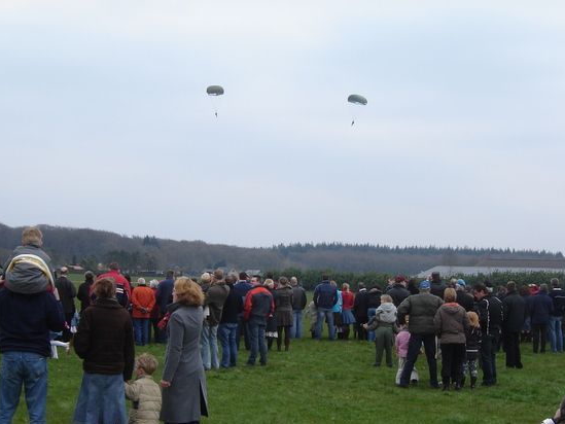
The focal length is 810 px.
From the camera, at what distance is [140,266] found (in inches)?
2314

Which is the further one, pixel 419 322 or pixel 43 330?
pixel 419 322

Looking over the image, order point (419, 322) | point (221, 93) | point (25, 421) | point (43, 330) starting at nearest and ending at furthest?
point (43, 330), point (25, 421), point (419, 322), point (221, 93)

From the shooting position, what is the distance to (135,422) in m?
7.48

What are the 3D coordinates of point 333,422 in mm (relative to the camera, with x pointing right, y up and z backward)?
(645, -2639, -10122)

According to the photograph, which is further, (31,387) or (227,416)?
(227,416)

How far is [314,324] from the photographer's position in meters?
21.8

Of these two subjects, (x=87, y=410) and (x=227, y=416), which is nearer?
(x=87, y=410)

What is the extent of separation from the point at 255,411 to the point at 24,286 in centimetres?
460

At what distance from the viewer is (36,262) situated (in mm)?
6841

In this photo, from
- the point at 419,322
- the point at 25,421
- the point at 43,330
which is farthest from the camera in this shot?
the point at 419,322

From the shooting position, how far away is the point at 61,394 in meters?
11.2

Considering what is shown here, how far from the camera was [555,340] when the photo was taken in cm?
1956

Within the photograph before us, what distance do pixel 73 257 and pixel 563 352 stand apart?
165 ft

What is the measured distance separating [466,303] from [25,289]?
9.20m

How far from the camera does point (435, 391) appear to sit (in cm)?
1303

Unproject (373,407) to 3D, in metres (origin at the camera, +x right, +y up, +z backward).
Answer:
(1.27, -2.73, -11.31)

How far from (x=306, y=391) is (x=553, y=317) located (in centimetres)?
930

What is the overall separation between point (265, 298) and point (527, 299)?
291 inches

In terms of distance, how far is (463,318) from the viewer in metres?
12.9

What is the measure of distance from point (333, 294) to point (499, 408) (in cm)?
953

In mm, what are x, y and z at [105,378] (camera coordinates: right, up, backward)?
(-1571, -1475, -7175)

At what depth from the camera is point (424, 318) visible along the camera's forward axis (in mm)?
13169
